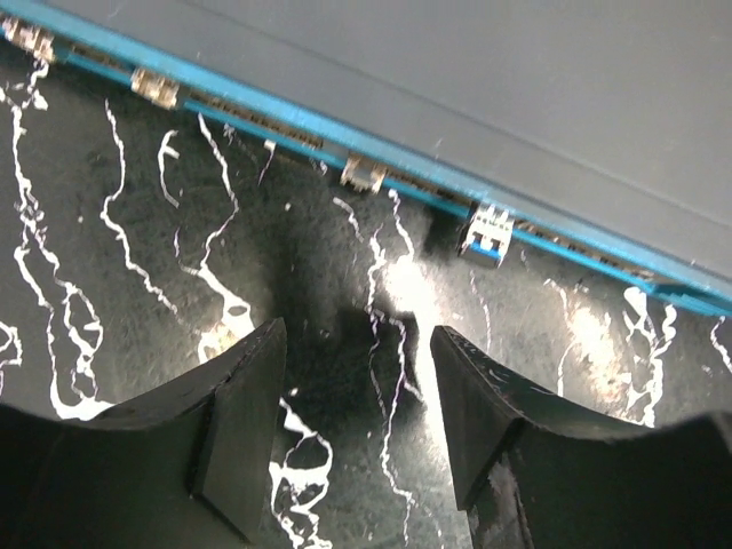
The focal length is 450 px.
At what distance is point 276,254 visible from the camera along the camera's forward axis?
16.9cm

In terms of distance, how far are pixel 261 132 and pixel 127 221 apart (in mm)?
60

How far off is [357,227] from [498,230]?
55mm

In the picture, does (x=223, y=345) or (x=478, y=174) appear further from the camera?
(x=223, y=345)

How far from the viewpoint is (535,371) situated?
0.179m

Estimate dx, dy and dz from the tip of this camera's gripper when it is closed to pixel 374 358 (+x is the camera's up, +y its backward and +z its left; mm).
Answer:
(-12, -24, -5)

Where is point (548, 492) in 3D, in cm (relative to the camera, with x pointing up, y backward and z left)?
(-2.9, -6.1, -2.5)

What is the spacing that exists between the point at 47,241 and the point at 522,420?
17.2 cm

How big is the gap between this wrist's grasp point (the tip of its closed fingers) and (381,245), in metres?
0.041

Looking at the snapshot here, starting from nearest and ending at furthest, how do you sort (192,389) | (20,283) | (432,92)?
(192,389), (432,92), (20,283)

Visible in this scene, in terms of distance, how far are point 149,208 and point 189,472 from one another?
0.125 meters

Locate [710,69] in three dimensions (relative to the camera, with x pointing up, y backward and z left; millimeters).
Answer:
(66, -140, -109)

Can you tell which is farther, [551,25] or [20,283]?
[20,283]

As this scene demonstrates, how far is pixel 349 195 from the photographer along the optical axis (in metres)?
0.172

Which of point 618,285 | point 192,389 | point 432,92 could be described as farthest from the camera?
point 618,285

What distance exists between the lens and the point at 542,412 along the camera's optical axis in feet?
0.252

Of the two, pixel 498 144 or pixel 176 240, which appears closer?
pixel 498 144

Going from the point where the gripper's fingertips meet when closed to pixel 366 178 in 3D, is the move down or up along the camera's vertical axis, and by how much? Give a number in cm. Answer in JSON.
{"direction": "up", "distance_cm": 5.3}

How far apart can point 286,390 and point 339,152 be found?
0.090 meters

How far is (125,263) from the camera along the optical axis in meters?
0.164

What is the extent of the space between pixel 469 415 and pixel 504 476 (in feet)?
0.085

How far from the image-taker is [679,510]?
0.041 metres

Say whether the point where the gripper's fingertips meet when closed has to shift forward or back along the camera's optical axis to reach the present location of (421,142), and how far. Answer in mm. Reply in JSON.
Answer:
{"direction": "back", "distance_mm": 18}

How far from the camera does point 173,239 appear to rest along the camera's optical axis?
0.166 metres

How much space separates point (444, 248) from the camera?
17.6 centimetres

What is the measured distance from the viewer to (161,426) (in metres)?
0.061

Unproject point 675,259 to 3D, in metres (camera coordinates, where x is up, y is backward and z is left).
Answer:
(0.006, -0.139, -0.097)
